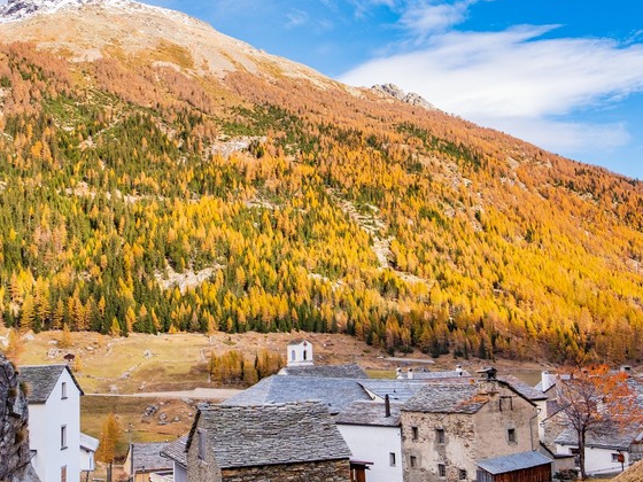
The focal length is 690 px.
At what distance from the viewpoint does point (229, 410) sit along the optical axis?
110ft

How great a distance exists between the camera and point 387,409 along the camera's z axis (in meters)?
51.3

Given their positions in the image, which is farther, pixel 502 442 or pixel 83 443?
pixel 83 443

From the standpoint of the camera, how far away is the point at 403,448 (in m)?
48.5

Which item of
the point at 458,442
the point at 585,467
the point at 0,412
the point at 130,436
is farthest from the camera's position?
the point at 130,436

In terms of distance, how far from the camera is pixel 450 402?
155 feet

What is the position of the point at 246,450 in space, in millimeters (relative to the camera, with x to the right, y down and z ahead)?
(-3424, 9485, 31108)

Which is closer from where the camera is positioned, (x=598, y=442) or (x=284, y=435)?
(x=284, y=435)

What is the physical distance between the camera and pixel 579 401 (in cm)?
5536

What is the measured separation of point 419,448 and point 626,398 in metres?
22.8

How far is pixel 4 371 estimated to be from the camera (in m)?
23.8

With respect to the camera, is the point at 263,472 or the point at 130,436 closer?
the point at 263,472

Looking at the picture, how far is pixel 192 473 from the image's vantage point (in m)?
35.3

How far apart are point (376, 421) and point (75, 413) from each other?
21076mm

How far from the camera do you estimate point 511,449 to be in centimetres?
4711

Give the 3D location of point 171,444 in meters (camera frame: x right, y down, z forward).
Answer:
(-9.37, 12.73, 42.65)

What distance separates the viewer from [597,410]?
5913 centimetres

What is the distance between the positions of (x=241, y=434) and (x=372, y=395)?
31.7m

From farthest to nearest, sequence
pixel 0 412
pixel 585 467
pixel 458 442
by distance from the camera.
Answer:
pixel 585 467, pixel 458 442, pixel 0 412

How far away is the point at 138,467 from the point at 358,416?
69.3ft

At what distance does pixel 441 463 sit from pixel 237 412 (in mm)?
18789

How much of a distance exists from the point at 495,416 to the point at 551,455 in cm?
746

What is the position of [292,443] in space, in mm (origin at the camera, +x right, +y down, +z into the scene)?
(-1388, 9421, 32064)
